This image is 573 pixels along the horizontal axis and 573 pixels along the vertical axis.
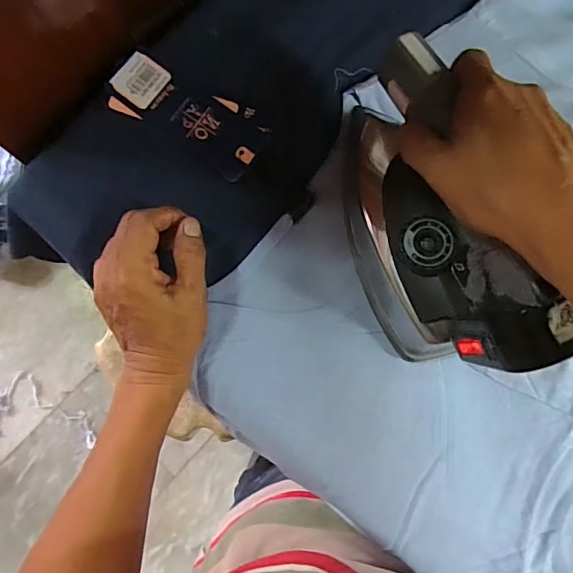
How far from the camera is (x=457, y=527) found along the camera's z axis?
0.374 meters

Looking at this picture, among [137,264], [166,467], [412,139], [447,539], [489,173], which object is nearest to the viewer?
[489,173]

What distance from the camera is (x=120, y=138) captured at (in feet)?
1.200

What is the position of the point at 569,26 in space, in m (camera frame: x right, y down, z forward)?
(0.232, -0.213, 0.413)

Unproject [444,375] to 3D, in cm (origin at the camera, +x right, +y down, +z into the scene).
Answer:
(12.1, 6.8, 38.4)

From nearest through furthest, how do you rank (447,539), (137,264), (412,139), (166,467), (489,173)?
(489,173) < (412,139) < (137,264) < (447,539) < (166,467)

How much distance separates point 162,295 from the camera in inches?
12.39

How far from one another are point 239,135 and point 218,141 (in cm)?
1.6

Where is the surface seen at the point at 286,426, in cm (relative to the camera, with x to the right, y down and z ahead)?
(0.0, 10.3, 37.0)

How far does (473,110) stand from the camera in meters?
0.243

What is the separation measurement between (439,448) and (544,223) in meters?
0.225

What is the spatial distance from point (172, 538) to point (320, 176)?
106.1cm

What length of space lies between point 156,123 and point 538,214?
0.896 ft

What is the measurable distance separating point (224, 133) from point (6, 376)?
99.9 centimetres

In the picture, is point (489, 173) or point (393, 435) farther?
point (393, 435)

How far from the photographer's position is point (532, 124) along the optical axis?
229 mm

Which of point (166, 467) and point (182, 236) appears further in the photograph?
point (166, 467)

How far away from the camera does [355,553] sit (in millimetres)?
426

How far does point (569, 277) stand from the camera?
8.16 inches

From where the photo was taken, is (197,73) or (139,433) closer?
(139,433)

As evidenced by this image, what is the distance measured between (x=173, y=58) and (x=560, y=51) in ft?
1.032

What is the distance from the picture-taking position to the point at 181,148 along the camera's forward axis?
1.218 ft

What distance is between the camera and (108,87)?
1.212ft
